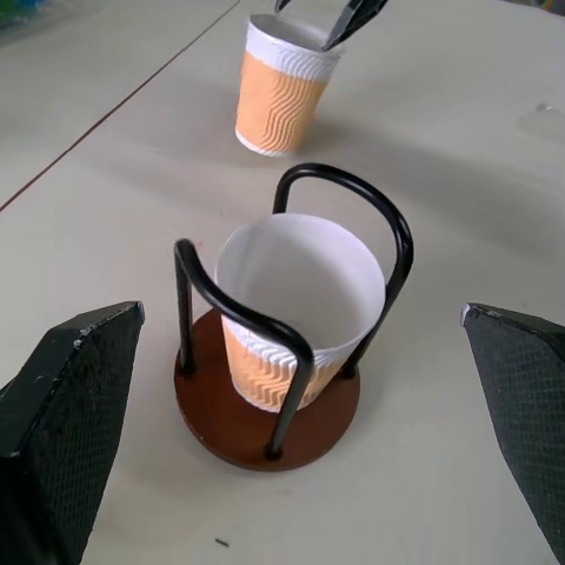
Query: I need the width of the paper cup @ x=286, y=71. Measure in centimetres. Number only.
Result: 5.7
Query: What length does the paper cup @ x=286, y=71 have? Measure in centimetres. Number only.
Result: 9.4
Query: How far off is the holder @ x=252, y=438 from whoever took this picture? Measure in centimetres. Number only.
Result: 23.6
